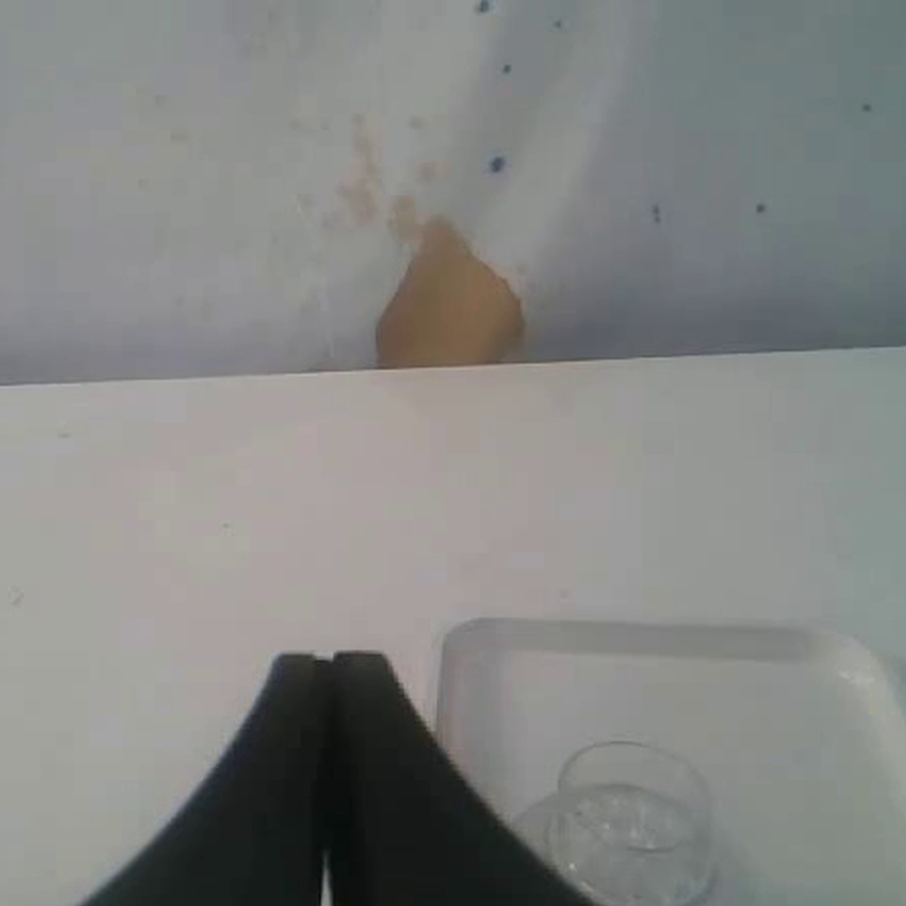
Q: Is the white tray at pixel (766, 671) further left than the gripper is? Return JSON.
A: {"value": false}
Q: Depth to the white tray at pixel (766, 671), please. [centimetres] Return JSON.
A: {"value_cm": 40.7}
